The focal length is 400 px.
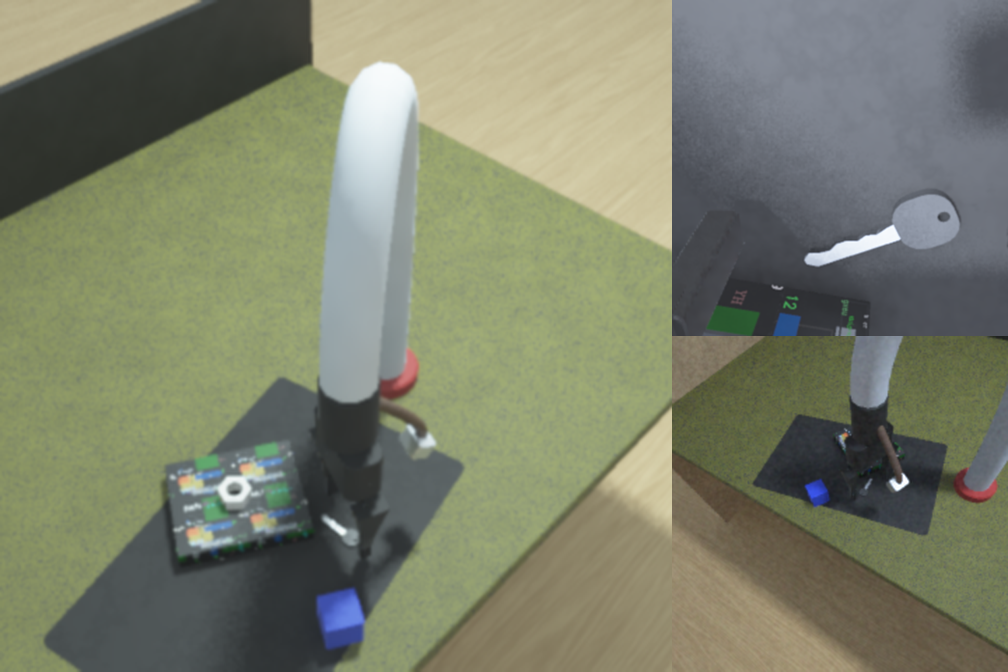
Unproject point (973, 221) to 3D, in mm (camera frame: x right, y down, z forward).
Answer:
(44, 17, 128)

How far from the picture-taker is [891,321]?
0.154m

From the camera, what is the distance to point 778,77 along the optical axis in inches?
4.44

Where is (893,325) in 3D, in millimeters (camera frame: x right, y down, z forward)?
(21, 61, 155)

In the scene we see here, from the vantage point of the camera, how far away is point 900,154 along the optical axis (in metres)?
0.120

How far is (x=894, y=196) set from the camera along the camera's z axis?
5.01 inches

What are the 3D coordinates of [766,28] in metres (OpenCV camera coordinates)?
(-0.019, -0.037, 0.107)

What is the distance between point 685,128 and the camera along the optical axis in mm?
124

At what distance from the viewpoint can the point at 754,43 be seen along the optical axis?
0.109 metres

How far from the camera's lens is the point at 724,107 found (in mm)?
119

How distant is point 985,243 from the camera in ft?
0.434

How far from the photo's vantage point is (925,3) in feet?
0.325
